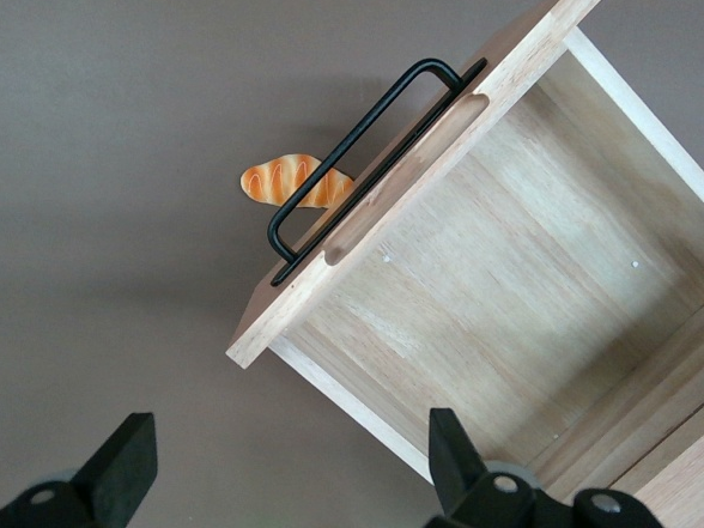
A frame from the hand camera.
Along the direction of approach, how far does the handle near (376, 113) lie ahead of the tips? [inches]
About 6.0 inches
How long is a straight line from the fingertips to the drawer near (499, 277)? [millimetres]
About 281 millimetres
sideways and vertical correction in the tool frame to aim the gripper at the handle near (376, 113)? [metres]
Right: 0.046 metres / up: 0.114 metres
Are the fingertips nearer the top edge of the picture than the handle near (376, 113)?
No
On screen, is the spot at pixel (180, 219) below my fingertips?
No
